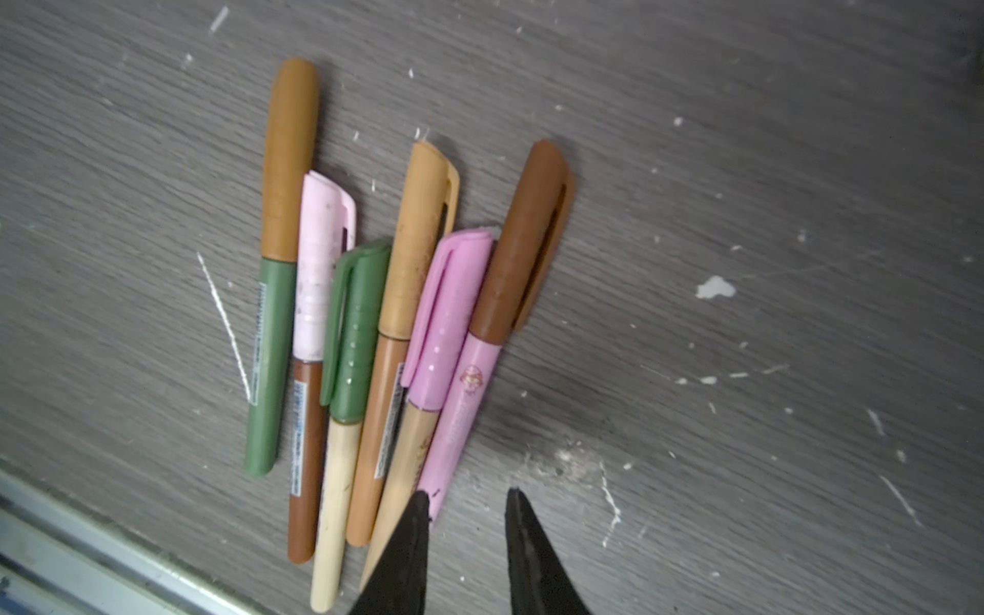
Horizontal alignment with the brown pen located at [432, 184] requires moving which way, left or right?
left
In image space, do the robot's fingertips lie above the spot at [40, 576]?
yes
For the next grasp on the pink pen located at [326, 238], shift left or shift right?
left
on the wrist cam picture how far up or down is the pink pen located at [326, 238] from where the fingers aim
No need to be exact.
6 cm up
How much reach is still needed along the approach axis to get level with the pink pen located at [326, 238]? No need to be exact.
5 cm
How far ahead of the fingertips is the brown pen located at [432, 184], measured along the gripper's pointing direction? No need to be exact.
5 cm
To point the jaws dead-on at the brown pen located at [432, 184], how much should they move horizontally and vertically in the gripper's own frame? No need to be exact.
1 cm left and 7 cm up
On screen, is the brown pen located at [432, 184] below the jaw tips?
no
